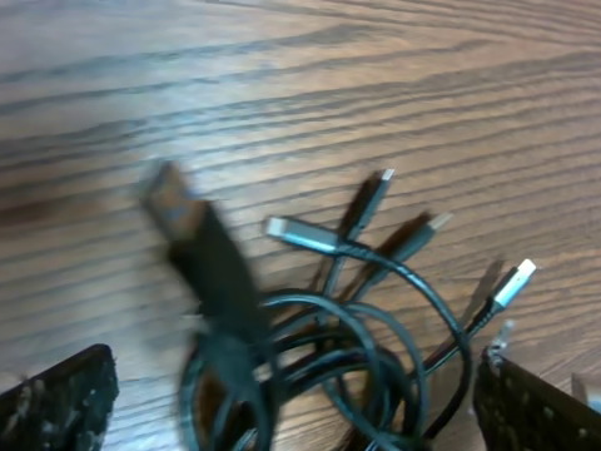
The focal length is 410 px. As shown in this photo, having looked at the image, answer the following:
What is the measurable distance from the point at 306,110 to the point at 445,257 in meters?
0.105

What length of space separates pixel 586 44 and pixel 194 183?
0.792ft

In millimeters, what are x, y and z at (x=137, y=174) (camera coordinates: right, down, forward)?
(-57, -18, 142)

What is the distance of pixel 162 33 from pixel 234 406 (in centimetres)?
14.4

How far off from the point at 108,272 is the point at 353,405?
12.2 centimetres

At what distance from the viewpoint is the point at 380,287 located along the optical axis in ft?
0.635

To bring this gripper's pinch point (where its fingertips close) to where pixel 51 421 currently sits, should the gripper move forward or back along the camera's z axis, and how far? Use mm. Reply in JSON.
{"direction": "back", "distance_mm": 23}

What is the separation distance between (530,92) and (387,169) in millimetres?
103

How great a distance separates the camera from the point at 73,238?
136 mm

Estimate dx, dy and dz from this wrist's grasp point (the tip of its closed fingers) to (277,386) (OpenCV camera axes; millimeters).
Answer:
(-8, 30, 66)

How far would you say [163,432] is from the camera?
0.517 ft

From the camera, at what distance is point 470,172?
0.686ft

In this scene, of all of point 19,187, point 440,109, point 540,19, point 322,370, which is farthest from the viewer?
point 540,19

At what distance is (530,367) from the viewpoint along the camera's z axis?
0.251m

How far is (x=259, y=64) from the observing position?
15.6 centimetres

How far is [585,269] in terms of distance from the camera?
0.262 m

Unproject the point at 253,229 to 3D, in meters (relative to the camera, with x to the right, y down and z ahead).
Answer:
(-0.019, 0.002, 0.163)

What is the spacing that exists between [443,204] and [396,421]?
111mm

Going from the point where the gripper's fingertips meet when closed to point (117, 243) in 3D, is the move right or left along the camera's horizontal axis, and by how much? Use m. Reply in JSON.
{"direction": "left", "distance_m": 0.063}

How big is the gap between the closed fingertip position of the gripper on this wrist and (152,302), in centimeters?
7.7

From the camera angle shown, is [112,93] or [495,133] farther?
[495,133]

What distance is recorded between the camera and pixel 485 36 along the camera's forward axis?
20.2 centimetres

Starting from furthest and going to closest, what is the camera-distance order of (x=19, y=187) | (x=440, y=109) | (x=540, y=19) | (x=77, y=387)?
(x=540, y=19) > (x=440, y=109) > (x=19, y=187) > (x=77, y=387)

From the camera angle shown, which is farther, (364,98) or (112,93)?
(364,98)

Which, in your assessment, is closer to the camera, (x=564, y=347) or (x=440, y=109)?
(x=440, y=109)

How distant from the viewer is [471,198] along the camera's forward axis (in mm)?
211

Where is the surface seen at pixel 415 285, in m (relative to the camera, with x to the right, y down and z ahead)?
(0.054, 0.028, 0.192)
